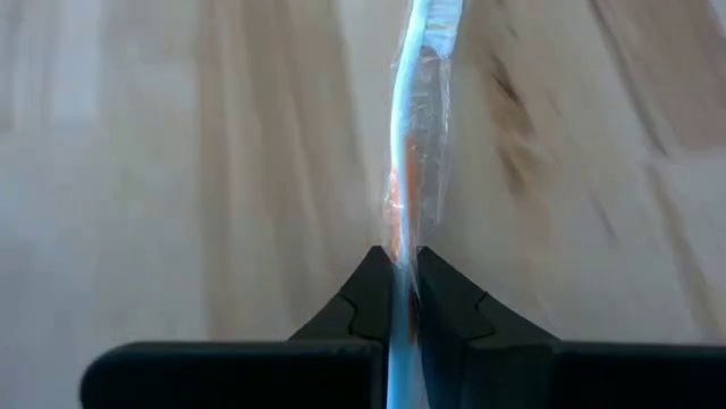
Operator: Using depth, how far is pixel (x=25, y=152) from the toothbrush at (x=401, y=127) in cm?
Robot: 9.0 centimetres
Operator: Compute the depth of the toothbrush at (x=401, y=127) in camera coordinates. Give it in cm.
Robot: 9.2 centimetres
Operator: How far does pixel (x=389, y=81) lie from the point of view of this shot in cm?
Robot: 9.3 centimetres
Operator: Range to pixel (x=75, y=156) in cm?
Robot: 8.6 centimetres
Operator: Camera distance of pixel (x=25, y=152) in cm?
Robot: 8.6 centimetres
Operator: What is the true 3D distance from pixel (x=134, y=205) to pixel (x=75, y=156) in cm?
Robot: 1.9 centimetres
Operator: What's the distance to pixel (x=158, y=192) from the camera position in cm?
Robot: 8.5 centimetres
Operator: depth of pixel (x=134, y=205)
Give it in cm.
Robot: 8.5 centimetres
